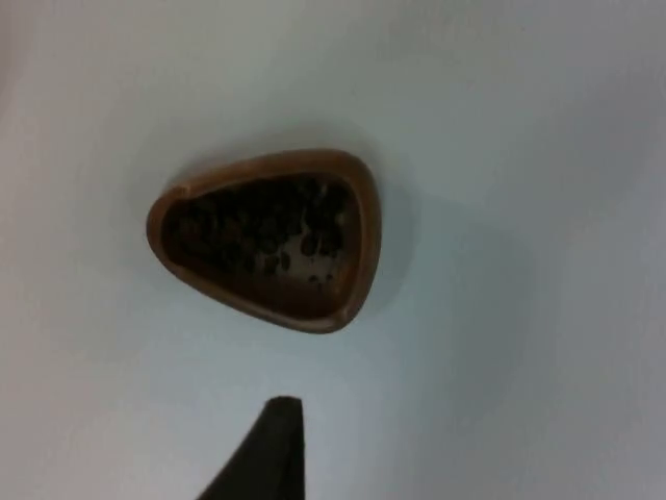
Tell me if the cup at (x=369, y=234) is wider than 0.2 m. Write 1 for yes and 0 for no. 0
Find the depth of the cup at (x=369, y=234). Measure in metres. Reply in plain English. Close to 0.256 m.
